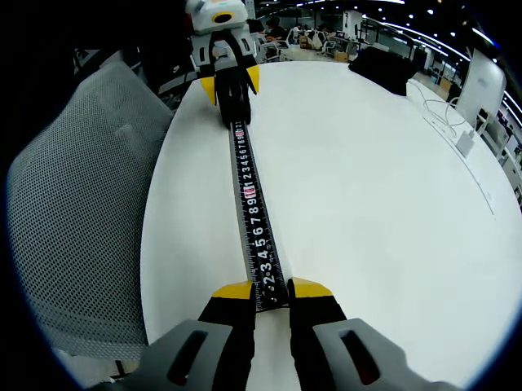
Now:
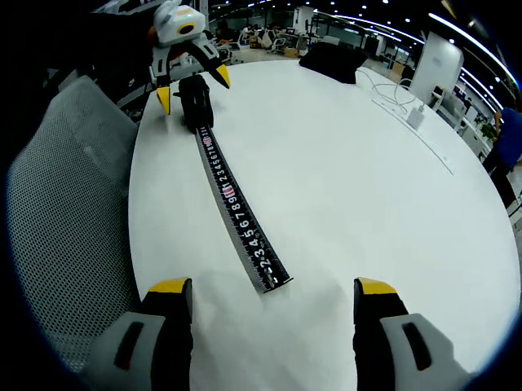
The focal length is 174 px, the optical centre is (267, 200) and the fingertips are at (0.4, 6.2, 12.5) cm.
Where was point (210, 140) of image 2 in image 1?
[242, 133]
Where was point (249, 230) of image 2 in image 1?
[261, 240]
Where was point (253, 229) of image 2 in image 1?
[265, 239]
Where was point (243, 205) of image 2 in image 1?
[261, 210]
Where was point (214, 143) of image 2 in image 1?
[246, 137]
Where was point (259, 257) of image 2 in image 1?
[265, 271]
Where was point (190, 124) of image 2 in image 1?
[225, 117]
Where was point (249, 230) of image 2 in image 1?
[262, 240]
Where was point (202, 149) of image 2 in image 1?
[233, 143]
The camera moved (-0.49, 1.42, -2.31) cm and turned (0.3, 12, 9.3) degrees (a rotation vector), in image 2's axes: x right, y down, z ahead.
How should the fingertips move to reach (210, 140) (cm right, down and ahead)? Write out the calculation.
Match in image 1: (242, 133)
Lens distortion: too large to triangulate
Estimated depth ~ 22.1 cm
Right of the camera ~ -8.0 cm
Down from the camera ~ -8.3 cm
From the fingertips = (right, down, depth) - fingertips = (-8.0, -8.3, 22.1) - (0.4, 6.2, 12.5) = (-8.4, -14.5, 9.6) cm
Would closing now pinch that exact spot? no
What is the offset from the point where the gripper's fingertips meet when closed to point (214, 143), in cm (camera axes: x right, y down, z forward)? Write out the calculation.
Match in image 1: (246, 137)
Lens distortion: too large to triangulate
Estimated depth ~ 21.6 cm
Right of the camera ~ -7.1 cm
Down from the camera ~ -7.6 cm
From the fingertips = (right, down, depth) - fingertips = (-7.1, -7.6, 21.6) - (0.4, 6.2, 12.5) = (-7.5, -13.8, 9.1) cm
Would closing now pinch that exact spot? no
